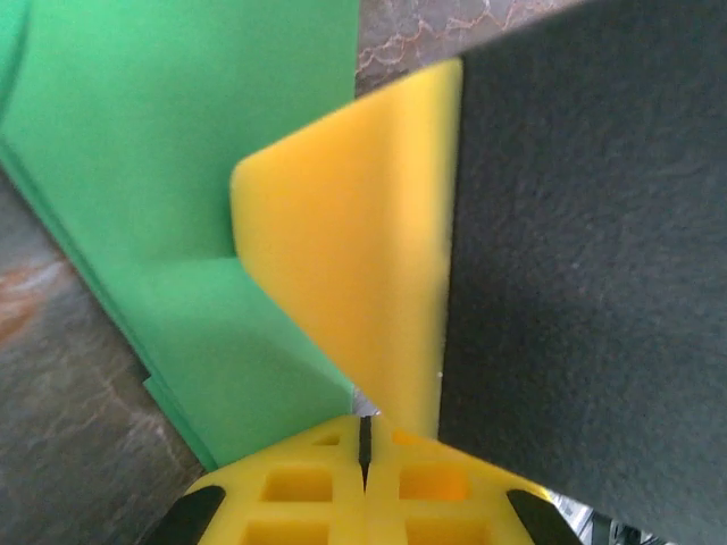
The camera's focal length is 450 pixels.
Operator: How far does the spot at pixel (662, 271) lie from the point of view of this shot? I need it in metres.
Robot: 0.031 m.
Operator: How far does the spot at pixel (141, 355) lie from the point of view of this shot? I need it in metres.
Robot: 0.061 m.
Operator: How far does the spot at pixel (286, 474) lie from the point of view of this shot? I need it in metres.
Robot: 0.071 m.
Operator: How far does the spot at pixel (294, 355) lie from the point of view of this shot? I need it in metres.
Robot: 0.076 m.
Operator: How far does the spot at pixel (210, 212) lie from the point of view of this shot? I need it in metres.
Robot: 0.061 m.
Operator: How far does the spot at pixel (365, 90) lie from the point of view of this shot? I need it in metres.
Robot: 0.083 m.
